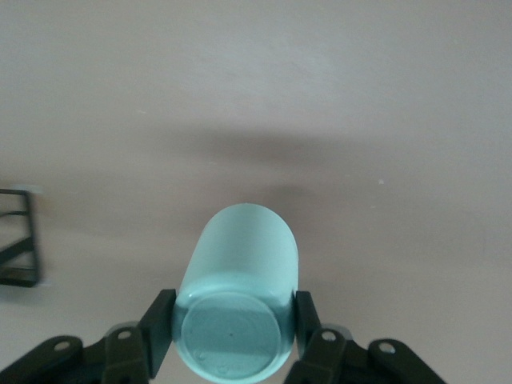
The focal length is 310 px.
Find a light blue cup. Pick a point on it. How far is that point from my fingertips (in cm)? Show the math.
Where the fingertips would meet: pixel (237, 305), depth ≈ 16.4 cm
Light blue cup: pixel (234, 323), depth ≈ 13.2 cm
Forward = object depth - fingertip depth = 13.2 - 16.4 = -3.2 cm
Right of the fingertips ≈ 0.1 cm
Down from the fingertips ≈ -0.4 cm
Distance = √(forward² + right² + down²) = √((-3.2)² + 0.1² + (-0.4)²) = 3.2 cm
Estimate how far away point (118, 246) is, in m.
0.392
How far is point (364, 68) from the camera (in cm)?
32.1
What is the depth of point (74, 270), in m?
0.405
